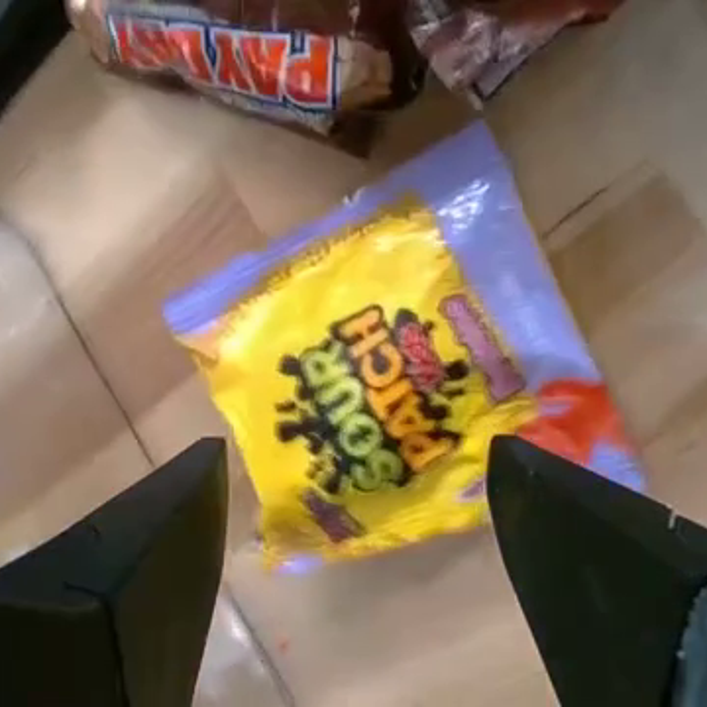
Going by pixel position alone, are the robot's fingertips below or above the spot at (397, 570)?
above
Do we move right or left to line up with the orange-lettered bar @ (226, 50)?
left
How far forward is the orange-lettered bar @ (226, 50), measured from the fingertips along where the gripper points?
roughly 1.9 in
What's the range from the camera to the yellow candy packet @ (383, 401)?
roughly 5.6 in
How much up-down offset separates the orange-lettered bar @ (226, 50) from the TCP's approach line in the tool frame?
up by 2.7 in
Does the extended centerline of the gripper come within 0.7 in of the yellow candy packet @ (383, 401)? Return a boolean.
true
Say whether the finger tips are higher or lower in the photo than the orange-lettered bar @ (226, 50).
lower
